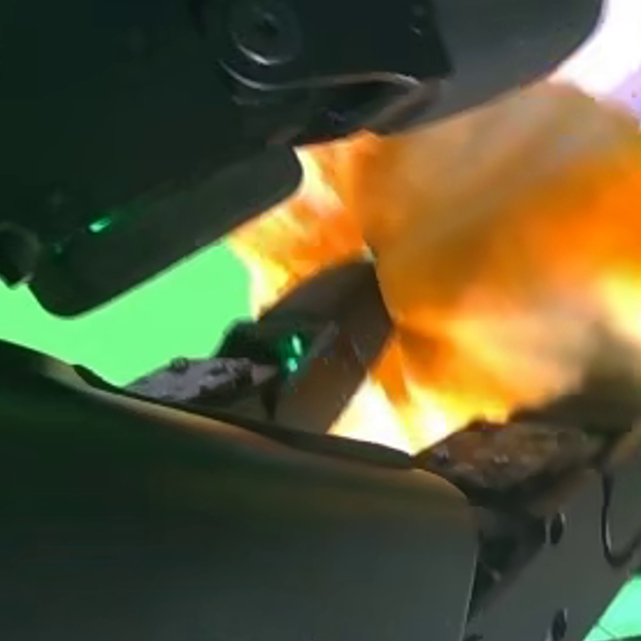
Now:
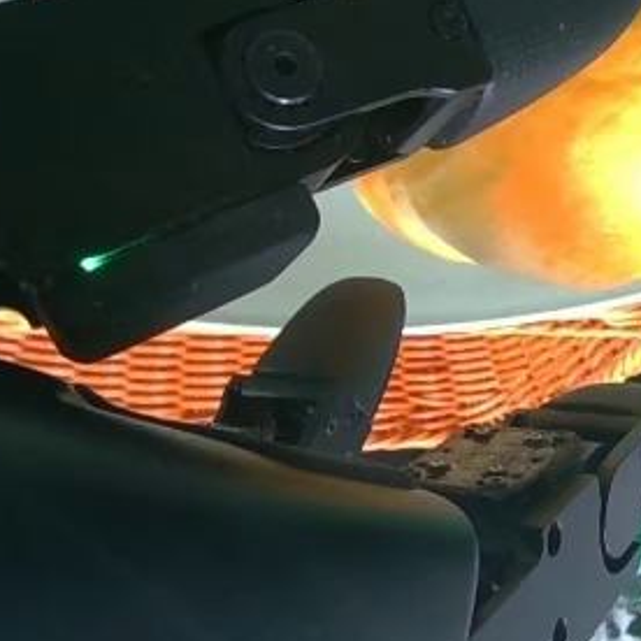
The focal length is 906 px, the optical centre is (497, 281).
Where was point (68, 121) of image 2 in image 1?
on the gripper
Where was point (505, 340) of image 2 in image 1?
out of view
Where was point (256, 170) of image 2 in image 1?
on the gripper
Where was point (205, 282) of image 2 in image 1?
on the gripper
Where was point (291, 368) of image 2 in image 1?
moved
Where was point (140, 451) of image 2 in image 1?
on the gripper
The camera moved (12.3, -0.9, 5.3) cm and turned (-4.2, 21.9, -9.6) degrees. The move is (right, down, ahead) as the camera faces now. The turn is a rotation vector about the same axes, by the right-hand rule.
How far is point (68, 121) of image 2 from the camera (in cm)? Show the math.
Same point in image 1: it moves with the camera, so can't triangulate
Depth by eye ≈ 6.8 cm
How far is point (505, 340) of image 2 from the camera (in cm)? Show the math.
Same point in image 1: out of view, so can't triangulate
Depth by eye ≈ 42.3 cm
